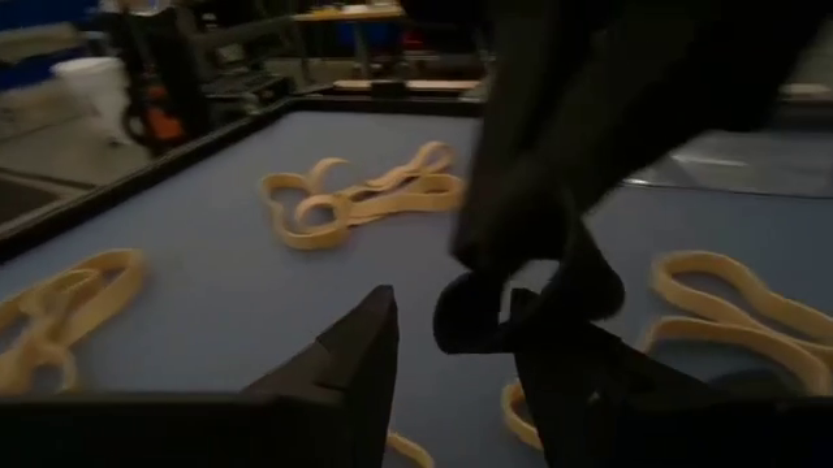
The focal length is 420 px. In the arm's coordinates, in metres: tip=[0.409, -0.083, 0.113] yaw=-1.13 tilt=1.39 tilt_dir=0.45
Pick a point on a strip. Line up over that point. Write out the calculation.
Strip: at (73, 300)
Going straight down, the gripper lands at: (458, 310)
Error right in the picture ≈ -0.259 m
Error up in the picture ≈ 0.145 m
Picture right, in the arm's axes = (cos(yaw), sin(yaw)) = (cos(-1.13), sin(-1.13)) = (0.427, -0.904)
Picture up, in the arm's axes = (-sin(yaw), cos(yaw)) = (0.904, 0.427)
Move = error right × picture right + error up × picture up = -0.259 × (0.427, -0.904) + 0.145 × (0.904, 0.427) = (0.020, 0.296) m
Target = tip + move = (0.409, -0.083) + (0.020, 0.296) = (0.429, 0.213) m
Length of the move = √(0.020² + 0.296²) = 0.297 m
Lined up to begin with (within 0.02 m)? 0.297 ≥ 0.02, so no
